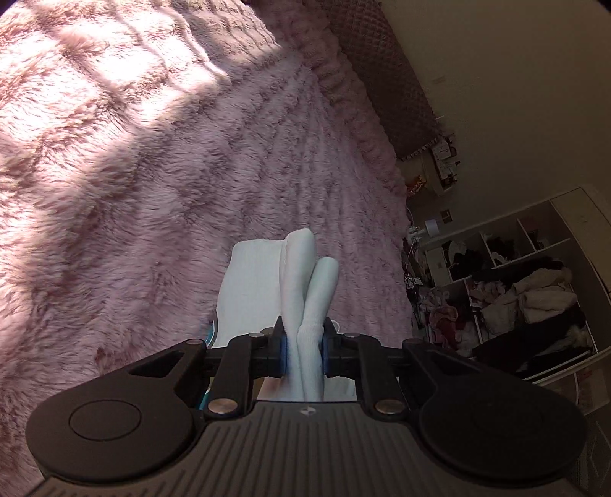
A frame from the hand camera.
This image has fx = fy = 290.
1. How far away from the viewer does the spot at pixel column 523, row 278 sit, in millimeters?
Approximately 1990 millimeters.
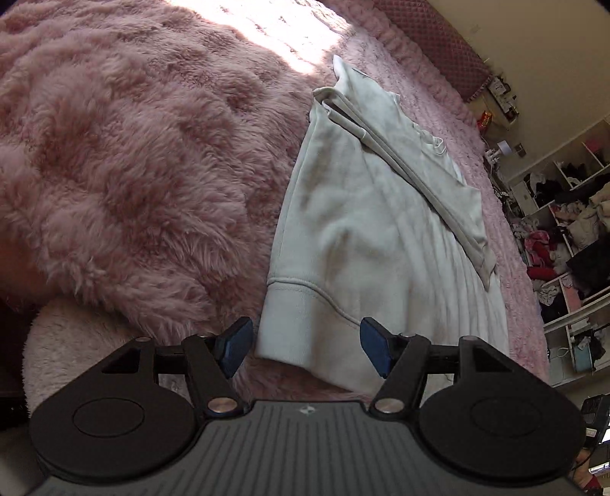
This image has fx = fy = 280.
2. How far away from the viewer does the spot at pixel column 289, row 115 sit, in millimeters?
Approximately 238 millimeters.
